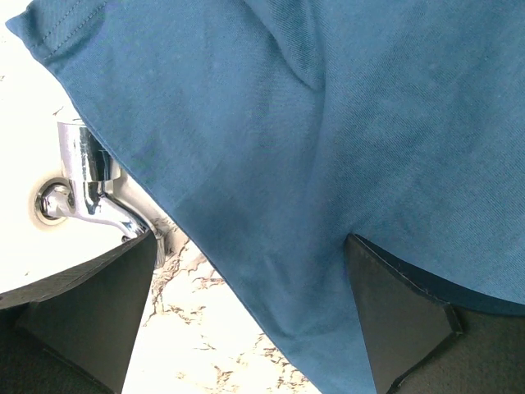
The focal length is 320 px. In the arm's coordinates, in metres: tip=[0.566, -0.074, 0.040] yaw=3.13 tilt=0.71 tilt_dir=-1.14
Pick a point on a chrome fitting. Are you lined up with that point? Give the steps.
Chrome fitting: at (83, 185)
Where the gripper would land if lowered straight down: (256, 236)
Offset right in the image ≈ -0.088 m
Offset up in the image ≈ 0.022 m
Image right, in the arm's axes = (cos(yaw), sin(yaw)) = (cos(3.13), sin(3.13)) = (-1.000, 0.012)
Image up, in the arm's axes = (-sin(yaw), cos(yaw)) = (-0.012, -1.000)
Move = offset right * image right + offset up * image up = -0.088 * (-1.000, 0.012) + 0.022 * (-0.012, -1.000) = (0.088, -0.023) m
New position = tip + move = (0.566, -0.074) + (0.088, -0.023) = (0.654, -0.097) m
Length of the move = sqrt(0.088^2 + (-0.023)^2) = 0.091 m
Lined up (within 0.02 m)? 0.091 >= 0.02, so no
